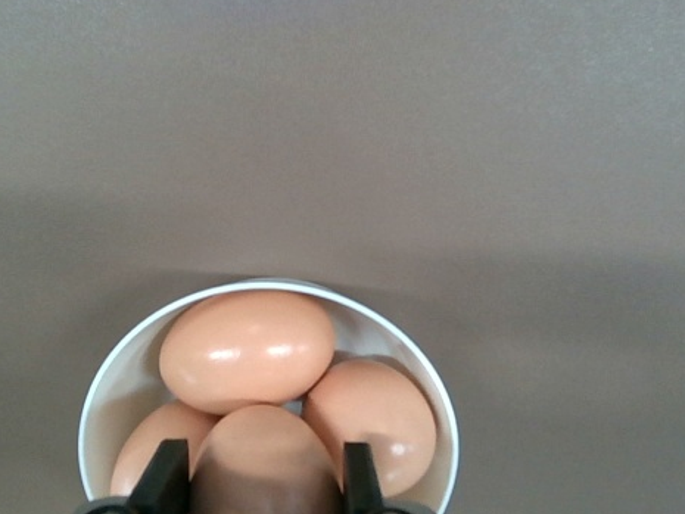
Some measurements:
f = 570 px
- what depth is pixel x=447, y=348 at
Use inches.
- Around 8.7 inches.
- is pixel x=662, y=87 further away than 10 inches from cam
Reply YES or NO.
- NO
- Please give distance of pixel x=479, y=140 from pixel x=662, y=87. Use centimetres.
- approx 6.4 centimetres
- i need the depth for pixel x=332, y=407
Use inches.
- Depth: 7.3 inches.
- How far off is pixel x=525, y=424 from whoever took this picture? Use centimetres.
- That's 22.9 centimetres.
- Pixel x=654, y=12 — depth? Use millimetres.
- About 197 millimetres from the camera.
